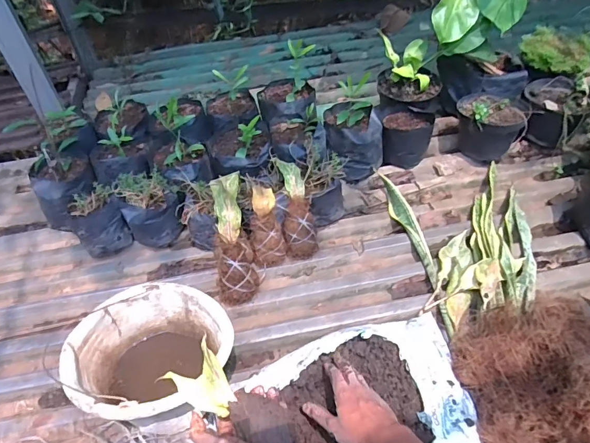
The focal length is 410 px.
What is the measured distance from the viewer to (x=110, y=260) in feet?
3.190

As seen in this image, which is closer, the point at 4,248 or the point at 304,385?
the point at 304,385

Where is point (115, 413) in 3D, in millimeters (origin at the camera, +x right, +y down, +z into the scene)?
(-247, 263, 557)

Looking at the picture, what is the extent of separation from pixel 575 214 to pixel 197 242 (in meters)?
0.852

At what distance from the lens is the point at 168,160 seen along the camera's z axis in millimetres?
990

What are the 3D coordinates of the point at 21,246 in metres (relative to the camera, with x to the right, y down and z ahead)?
(-0.688, 0.064, 1.010)

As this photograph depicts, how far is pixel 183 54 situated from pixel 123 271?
3.522 ft

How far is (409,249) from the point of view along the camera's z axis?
947 mm

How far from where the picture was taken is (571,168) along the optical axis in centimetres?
106.9

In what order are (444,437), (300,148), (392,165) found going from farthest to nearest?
(392,165) > (300,148) > (444,437)

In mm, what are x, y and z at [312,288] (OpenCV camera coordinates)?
(36, 144, 894)

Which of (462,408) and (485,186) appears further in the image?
(485,186)

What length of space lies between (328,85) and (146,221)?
82.0cm

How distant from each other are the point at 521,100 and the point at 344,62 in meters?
0.647

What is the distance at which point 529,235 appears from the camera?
36.95 inches

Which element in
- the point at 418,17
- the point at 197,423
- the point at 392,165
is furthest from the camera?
the point at 418,17

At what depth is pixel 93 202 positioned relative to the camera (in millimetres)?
945

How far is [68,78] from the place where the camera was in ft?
5.283

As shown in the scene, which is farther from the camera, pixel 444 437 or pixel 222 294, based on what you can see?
pixel 222 294

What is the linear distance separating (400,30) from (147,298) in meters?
1.501

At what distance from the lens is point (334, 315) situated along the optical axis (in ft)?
2.744

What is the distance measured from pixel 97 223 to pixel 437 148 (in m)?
0.920

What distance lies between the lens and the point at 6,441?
709 millimetres
